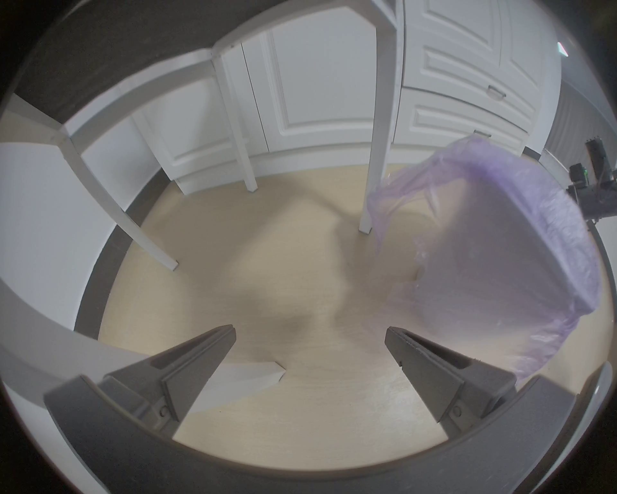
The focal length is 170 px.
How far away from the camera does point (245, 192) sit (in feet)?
1.68

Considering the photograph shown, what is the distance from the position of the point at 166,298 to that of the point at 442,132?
96.1 cm

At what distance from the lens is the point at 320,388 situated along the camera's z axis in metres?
0.20

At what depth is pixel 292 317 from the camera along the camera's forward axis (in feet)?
0.91

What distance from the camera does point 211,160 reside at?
0.46 meters

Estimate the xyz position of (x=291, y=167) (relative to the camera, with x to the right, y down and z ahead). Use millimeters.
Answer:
(-57, -274, 536)

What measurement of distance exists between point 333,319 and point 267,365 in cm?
13.0

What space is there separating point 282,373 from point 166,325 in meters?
0.28

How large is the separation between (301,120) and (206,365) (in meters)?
0.54

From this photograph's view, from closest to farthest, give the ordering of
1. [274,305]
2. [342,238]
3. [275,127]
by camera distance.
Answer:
[274,305], [342,238], [275,127]

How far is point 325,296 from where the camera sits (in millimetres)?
293

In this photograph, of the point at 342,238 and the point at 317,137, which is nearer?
the point at 342,238

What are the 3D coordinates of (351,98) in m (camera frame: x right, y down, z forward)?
(0.115, -0.405, 0.350)

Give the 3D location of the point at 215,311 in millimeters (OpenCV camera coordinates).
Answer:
(-188, 128, 296)

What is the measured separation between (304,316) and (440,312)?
251 millimetres

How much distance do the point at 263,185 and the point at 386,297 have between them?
0.48 m

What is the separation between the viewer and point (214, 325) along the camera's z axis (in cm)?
27.8

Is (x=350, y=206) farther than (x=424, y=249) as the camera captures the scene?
Yes

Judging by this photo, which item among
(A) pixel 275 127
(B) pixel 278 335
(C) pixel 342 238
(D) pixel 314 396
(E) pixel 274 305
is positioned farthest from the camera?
(A) pixel 275 127

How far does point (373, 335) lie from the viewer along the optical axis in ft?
0.80

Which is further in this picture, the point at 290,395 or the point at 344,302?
the point at 344,302

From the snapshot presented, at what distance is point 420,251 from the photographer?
322 millimetres

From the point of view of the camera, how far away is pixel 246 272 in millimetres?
340
